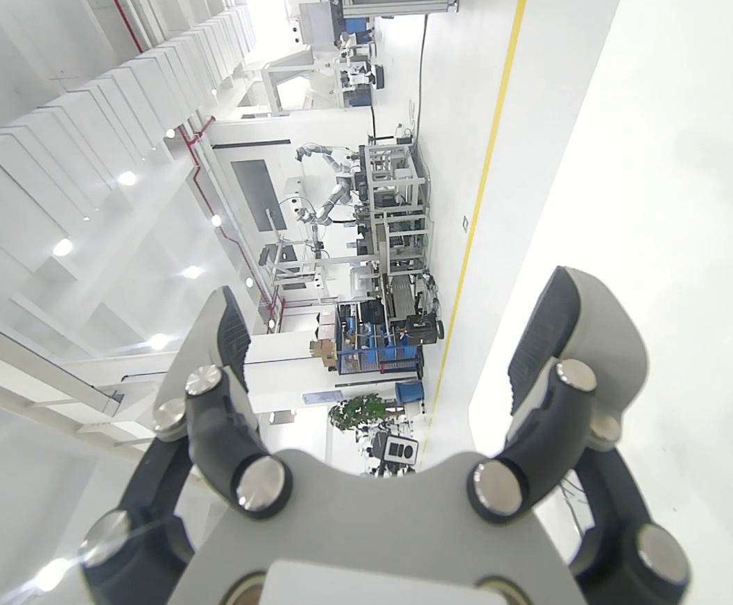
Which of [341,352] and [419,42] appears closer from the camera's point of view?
[419,42]

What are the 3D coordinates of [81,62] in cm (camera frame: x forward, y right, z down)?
(383.9, -367.0, -310.7)

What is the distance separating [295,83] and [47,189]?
4.454m

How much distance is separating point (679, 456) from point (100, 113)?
485.2 centimetres

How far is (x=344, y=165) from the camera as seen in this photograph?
4.413 meters

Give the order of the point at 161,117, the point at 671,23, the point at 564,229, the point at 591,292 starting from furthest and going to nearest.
the point at 161,117 > the point at 564,229 > the point at 671,23 > the point at 591,292

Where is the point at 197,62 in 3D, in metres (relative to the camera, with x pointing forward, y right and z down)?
(4.424, -2.564, -3.654)

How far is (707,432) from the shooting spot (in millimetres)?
215

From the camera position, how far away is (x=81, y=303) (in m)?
3.837

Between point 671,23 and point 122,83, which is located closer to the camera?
point 671,23

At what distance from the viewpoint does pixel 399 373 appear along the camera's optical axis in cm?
606.7

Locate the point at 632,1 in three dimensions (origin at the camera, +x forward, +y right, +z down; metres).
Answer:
(0.204, 0.210, -0.237)

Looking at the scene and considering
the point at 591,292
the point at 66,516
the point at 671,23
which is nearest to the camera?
the point at 591,292

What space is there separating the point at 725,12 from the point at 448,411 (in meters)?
4.349

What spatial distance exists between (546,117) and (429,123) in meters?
2.531

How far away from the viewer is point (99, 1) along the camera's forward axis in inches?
153.17

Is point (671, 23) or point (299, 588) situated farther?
point (671, 23)

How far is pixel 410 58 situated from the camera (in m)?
3.792

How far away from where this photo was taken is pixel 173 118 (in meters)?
4.151

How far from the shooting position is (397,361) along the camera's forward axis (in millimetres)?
5925

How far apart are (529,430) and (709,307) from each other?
235mm

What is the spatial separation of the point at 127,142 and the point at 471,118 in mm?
3915

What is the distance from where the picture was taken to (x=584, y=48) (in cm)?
106.3
